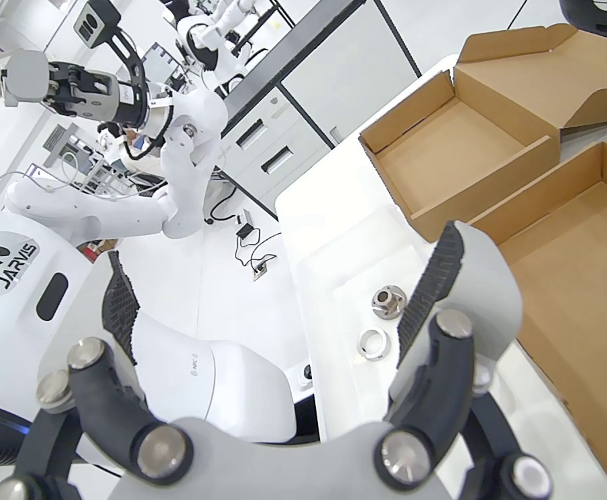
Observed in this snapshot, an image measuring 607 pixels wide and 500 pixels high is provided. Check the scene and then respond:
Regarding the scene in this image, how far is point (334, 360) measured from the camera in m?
0.517

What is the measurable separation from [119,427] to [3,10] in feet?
24.725

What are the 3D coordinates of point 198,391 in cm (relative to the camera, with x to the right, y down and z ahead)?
(-16.0, 21.2, 47.9)

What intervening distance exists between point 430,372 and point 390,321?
1.496ft

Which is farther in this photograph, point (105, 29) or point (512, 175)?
point (512, 175)

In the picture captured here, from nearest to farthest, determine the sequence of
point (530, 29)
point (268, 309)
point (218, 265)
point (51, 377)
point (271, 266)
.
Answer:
point (51, 377) < point (530, 29) < point (268, 309) < point (271, 266) < point (218, 265)

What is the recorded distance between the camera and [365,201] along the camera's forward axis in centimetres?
69.7

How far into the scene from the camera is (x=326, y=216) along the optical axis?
29.87 inches

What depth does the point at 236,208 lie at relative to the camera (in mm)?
3178

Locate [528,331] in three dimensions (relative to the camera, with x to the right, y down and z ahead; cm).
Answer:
(26.0, 9.6, 37.8)

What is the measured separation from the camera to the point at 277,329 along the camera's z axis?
1874 millimetres

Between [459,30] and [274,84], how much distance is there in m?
1.978

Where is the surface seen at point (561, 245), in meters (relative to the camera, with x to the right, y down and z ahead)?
(0.321, -0.004, 0.403)

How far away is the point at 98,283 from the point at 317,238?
2.127 ft

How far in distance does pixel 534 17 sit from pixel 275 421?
241.6cm

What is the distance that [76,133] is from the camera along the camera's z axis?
5067 millimetres

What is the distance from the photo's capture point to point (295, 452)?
61 millimetres

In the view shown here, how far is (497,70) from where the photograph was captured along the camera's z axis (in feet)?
1.925

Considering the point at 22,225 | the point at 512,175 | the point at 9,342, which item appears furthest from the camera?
the point at 512,175

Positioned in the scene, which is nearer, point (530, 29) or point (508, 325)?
point (508, 325)

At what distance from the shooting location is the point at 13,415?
29.8 cm

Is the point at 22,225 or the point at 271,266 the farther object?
the point at 271,266

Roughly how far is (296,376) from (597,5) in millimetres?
1728
